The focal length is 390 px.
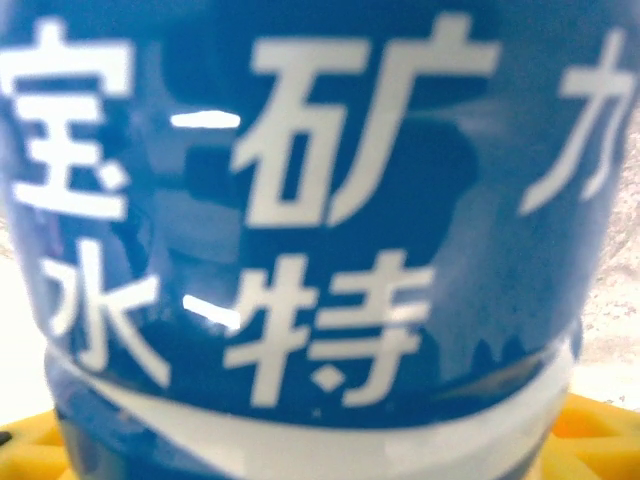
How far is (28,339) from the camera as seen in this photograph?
0.103 metres

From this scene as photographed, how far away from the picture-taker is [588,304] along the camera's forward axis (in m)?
0.096

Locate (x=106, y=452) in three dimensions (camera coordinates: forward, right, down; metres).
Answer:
(0.058, -0.032, 0.032)

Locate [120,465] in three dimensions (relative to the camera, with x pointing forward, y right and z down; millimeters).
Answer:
(58, -30, 34)

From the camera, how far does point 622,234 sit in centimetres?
9.0

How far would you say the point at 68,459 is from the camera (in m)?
0.058

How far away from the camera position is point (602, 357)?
0.100m

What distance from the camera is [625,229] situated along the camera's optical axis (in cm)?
8.9

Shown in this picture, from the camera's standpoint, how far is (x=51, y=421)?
0.222 ft

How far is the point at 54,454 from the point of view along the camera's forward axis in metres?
0.059

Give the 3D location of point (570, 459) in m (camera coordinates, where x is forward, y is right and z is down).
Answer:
(0.055, 0.035, 0.031)

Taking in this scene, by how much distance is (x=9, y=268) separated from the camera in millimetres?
96
